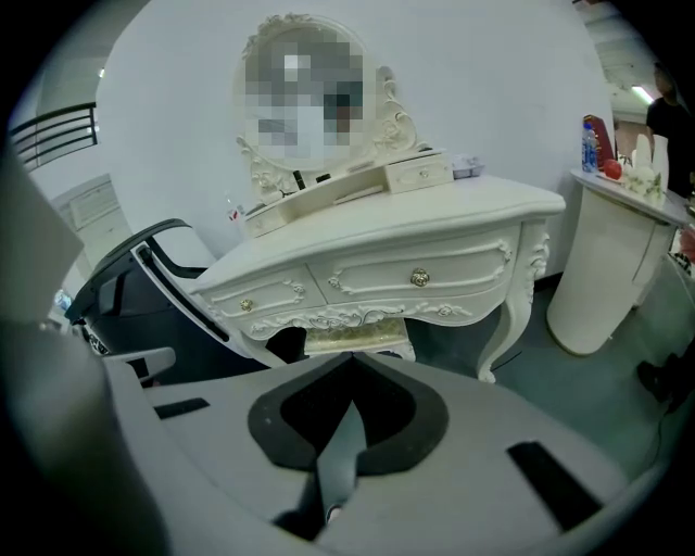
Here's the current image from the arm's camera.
The stool at column 358, row 339 — depth?
Answer:
19.2 inches.
I want to know how far the spot at column 355, row 229 is from the camera.
Answer:
10.9 inches.
Need the closer of the spot at column 240, row 364 and the spot at column 379, row 231 to the camera.
Answer:
The spot at column 379, row 231.
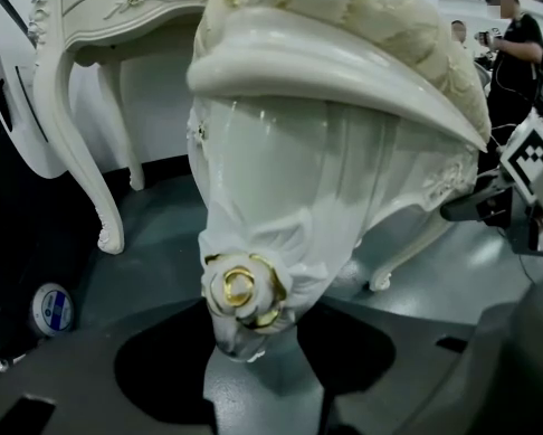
The spot at column 155, row 107 — depth?
Answer:
13.5 inches.
I want to know how far the spot at column 172, row 110 is from the camera.
Answer:
14.5 inches.
Need the closer of the spot at column 141, row 141 and the spot at column 140, row 88 to the camera.
Answer:
The spot at column 140, row 88.
